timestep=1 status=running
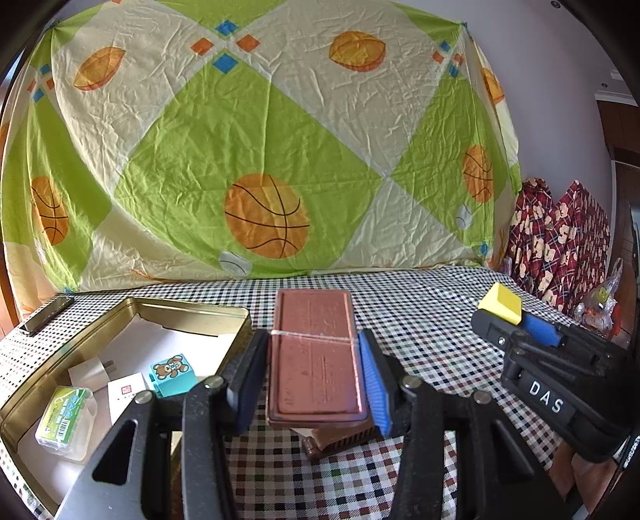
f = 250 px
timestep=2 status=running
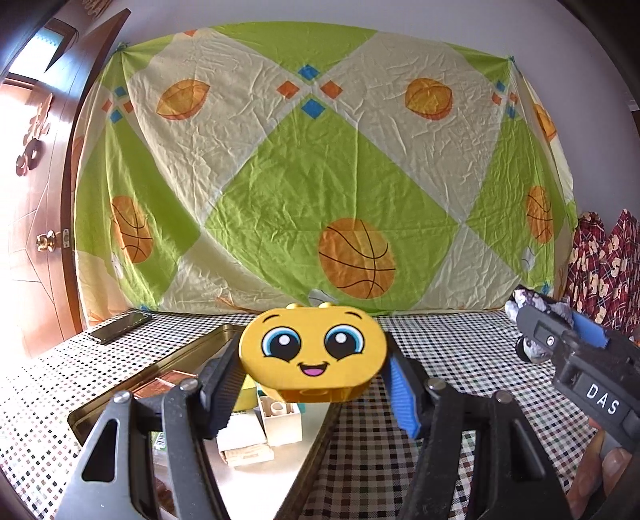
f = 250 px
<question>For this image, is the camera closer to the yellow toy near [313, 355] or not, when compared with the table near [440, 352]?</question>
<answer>yes</answer>
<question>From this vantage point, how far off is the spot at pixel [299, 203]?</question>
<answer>0.444 metres</answer>
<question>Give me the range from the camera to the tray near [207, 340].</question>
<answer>0.312 metres</answer>
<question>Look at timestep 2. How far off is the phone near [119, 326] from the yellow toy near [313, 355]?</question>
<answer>0.514 metres</answer>
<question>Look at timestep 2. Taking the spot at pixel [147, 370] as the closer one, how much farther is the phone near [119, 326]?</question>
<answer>0.185 metres</answer>
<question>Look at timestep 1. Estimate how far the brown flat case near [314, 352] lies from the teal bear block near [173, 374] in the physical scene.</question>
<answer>0.151 metres</answer>
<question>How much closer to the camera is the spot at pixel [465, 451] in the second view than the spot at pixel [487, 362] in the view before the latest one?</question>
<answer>0.084 metres</answer>
